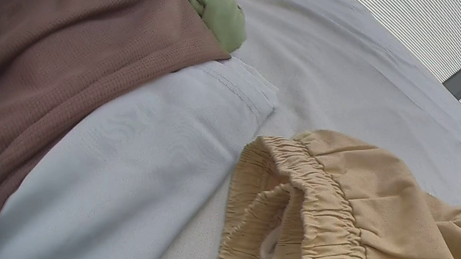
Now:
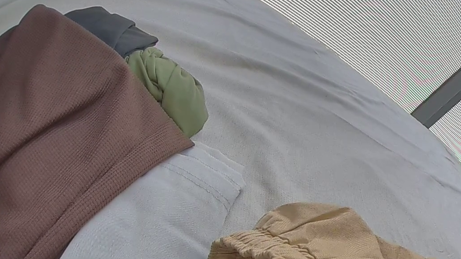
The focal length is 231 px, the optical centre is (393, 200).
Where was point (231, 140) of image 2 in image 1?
[266, 65]
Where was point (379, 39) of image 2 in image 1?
[416, 3]
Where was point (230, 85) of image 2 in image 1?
[268, 19]
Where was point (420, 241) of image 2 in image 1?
[446, 198]
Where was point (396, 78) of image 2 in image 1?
[430, 45]
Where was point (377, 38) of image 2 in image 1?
[414, 1]
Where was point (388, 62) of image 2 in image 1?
[424, 27]
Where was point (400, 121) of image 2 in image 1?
[432, 87]
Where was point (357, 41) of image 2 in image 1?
[393, 3]
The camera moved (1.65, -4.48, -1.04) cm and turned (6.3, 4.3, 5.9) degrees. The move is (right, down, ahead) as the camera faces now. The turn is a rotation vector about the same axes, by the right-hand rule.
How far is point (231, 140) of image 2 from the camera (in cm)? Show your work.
Same point in image 1: (266, 65)
Lens distortion: too large to triangulate
Estimated depth: about 24.5 cm
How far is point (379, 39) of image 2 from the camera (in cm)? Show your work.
Same point in image 1: (416, 3)
Lens distortion: too large to triangulate
Estimated depth: about 108.3 cm
